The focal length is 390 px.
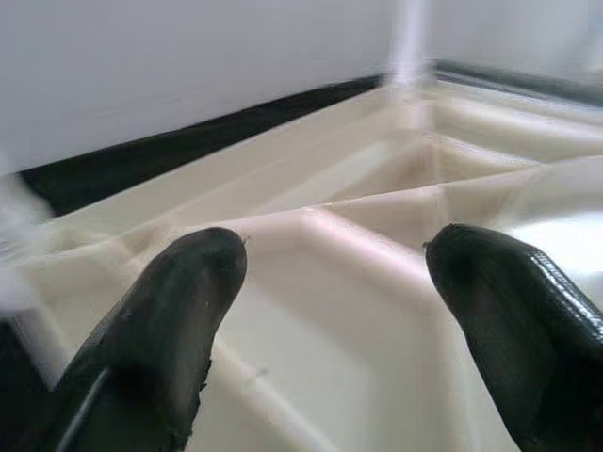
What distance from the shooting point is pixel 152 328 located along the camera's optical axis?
0.197ft

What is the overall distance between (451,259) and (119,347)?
0.227ft

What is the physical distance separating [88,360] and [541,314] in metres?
0.07

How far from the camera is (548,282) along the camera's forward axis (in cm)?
6.4

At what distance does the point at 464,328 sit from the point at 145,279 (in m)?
0.07

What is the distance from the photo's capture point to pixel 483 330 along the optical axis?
77mm

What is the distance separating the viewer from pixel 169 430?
6.5 cm

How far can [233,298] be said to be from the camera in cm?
9.6

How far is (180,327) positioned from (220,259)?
23mm

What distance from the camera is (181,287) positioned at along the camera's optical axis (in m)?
0.07

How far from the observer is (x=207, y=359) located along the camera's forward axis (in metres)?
0.08

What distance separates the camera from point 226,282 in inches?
3.49

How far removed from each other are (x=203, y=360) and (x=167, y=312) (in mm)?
19

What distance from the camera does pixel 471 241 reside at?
83 millimetres

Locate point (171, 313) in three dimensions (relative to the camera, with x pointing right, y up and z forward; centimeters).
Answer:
(-2.2, -1.4, 6.3)

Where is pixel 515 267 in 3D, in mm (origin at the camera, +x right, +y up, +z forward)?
(38, -7, 69)

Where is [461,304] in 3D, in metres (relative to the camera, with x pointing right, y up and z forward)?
(0.035, -0.017, 0.086)
